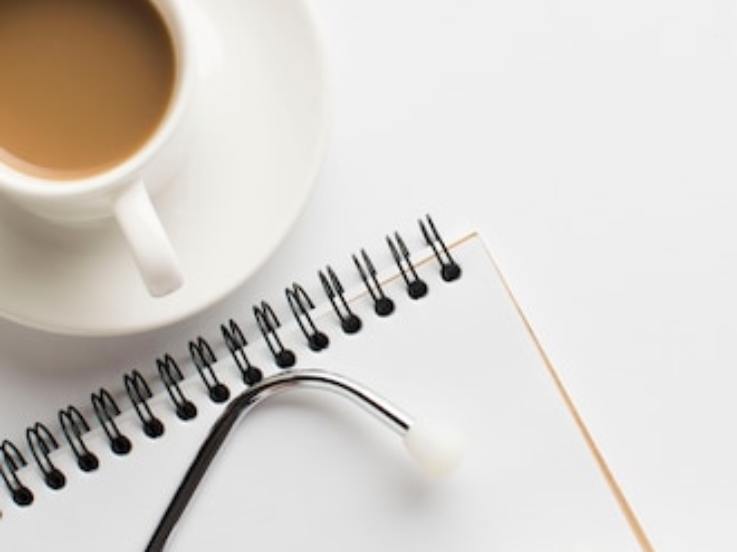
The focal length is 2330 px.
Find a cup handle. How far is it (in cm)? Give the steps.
Position in the image: (148, 240)
Opposite edges: (128, 188), (168, 293)
Apparent size = √((168 − 128)² + (293 − 188)²) = 112 px
Physical size ≈ 2.4 cm
Depth = focal length × physical size / apparent size = 2330 × 2.4 / 112 = 49.9 cm
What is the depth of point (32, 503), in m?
0.533
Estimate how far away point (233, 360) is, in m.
0.536
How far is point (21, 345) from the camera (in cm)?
54.3
